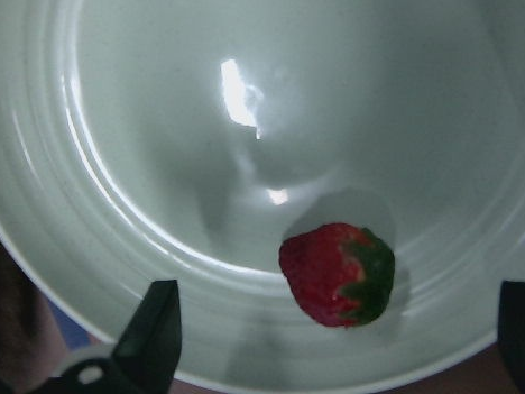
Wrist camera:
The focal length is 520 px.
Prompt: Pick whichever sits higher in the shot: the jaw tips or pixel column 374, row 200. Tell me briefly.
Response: In the shot, pixel column 374, row 200 appears higher than the jaw tips.

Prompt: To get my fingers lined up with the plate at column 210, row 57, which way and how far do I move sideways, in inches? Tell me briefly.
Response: Probably 1.4 inches to the left.

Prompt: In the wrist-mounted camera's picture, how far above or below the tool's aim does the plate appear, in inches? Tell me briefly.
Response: You need 3.1 inches up.

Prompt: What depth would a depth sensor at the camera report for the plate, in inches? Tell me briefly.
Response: Roughly 6.6 inches.

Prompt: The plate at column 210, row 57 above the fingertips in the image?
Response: Yes.

